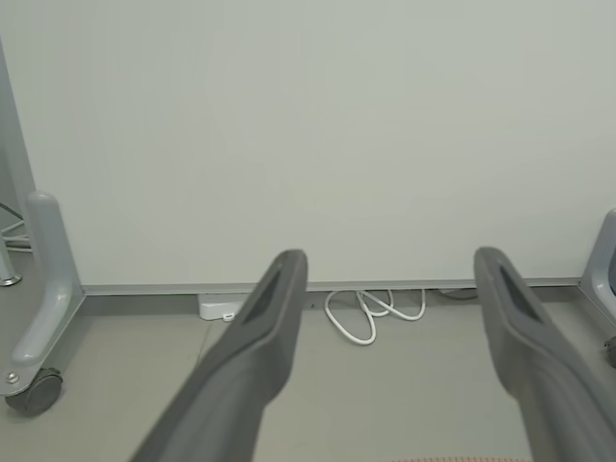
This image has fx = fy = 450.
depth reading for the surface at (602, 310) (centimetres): 76.8
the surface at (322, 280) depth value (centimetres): 80.6
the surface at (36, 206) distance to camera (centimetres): 72.2
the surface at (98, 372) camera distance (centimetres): 74.4
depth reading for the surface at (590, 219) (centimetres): 75.0
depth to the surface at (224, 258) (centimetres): 78.1
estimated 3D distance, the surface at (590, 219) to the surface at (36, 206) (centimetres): 90.7
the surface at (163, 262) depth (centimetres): 78.3
